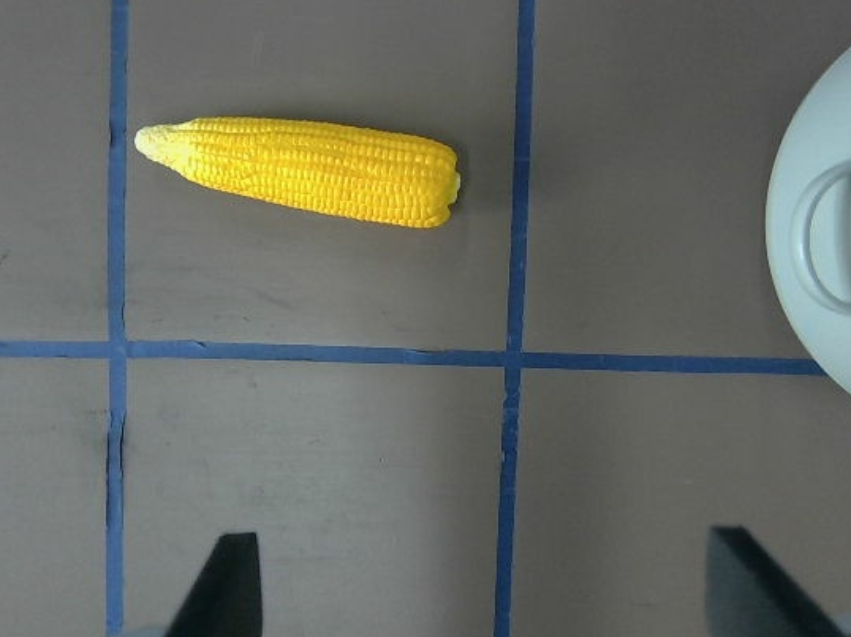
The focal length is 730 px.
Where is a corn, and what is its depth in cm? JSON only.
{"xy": [364, 174], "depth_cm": 39.2}
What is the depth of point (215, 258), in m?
0.439
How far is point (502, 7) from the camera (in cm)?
43.2
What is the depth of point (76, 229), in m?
0.436
